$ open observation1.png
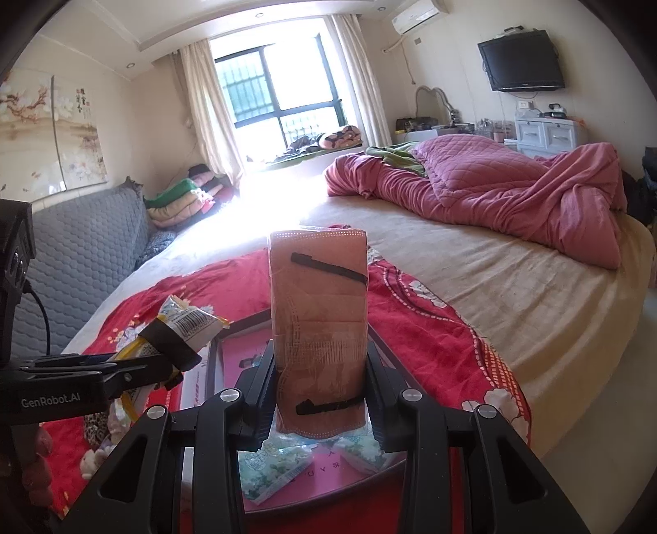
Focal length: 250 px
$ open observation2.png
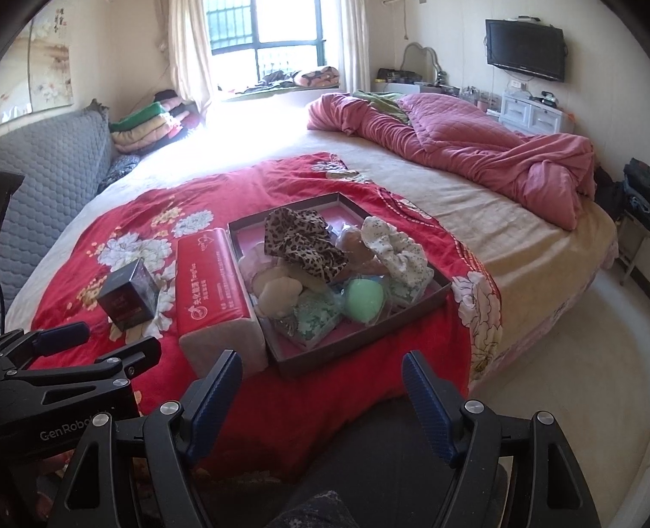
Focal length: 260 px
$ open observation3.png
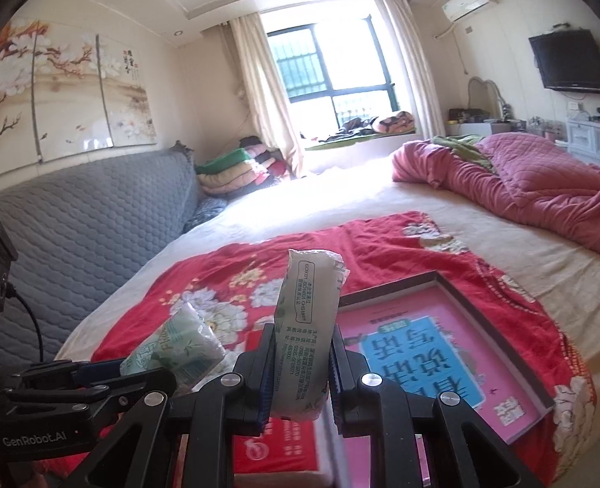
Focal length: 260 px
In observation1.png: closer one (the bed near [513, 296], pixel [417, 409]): pixel [417, 409]
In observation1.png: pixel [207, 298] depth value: 59.0 cm
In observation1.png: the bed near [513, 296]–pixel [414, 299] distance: 16.9 cm
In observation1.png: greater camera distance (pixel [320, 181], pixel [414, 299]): pixel [320, 181]
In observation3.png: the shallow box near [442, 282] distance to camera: 37.1 cm
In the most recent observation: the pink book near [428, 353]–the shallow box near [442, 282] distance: 14.2 cm
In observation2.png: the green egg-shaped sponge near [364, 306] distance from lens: 26.3 cm
